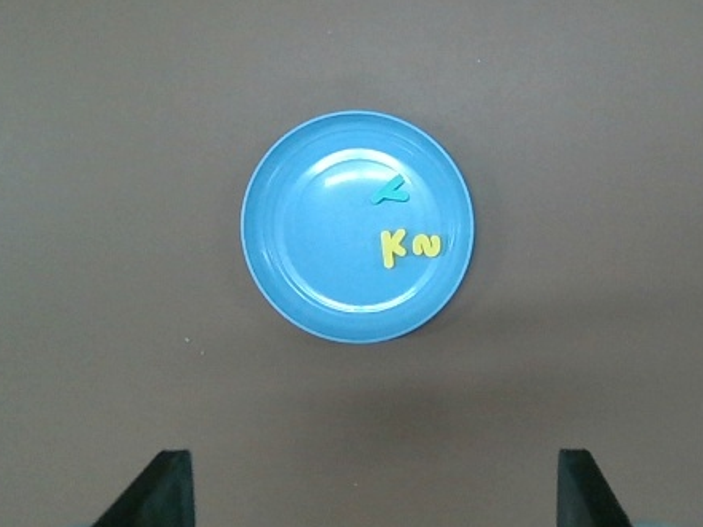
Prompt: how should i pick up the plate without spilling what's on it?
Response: grip it by the rim and keep it level

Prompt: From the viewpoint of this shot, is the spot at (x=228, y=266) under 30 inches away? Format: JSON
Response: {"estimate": true}

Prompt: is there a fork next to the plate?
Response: no, there's no fork

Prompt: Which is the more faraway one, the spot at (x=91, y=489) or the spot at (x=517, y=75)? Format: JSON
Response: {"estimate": "spot at (x=91, y=489)"}

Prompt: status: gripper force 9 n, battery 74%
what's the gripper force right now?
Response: 9 n

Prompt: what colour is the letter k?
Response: the letter k is yellow.

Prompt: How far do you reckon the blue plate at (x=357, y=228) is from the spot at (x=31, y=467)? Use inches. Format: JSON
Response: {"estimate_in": 14.9}

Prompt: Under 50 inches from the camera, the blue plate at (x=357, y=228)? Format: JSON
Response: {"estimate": true}

